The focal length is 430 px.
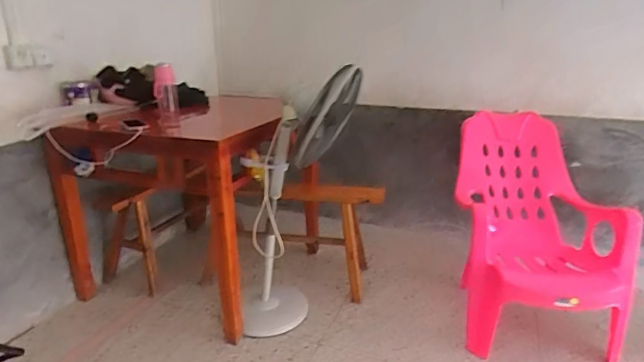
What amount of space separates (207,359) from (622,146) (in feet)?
7.840

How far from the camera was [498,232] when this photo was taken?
6.915 feet

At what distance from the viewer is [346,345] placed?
181.7 centimetres

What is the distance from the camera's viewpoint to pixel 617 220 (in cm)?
181.8

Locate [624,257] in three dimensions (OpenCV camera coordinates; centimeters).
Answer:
(118.8, 30.1, 170.6)

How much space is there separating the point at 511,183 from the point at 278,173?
4.195ft

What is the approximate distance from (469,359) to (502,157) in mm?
1075

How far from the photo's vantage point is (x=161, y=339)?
1896 millimetres

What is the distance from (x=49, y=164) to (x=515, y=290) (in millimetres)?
1963

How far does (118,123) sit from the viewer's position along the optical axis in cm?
175.6

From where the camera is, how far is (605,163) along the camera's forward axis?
244.8 cm

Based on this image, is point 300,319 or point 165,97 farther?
point 300,319

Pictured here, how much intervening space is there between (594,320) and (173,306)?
6.101ft

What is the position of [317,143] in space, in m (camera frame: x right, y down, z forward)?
(-0.016, -0.145, 1.688)

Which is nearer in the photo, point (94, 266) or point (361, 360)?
point (361, 360)

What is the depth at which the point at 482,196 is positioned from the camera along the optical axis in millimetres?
2156

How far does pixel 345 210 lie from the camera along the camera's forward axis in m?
2.119

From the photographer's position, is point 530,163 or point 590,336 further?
point 530,163

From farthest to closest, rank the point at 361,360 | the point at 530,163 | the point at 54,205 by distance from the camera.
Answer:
the point at 530,163 → the point at 54,205 → the point at 361,360

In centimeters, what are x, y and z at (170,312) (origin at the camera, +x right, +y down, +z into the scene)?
(-70.6, 61.1, 201.4)

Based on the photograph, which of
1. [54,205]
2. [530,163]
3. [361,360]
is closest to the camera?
[361,360]

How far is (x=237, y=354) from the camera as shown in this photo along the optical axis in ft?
5.762

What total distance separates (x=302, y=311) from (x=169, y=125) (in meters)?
1.016
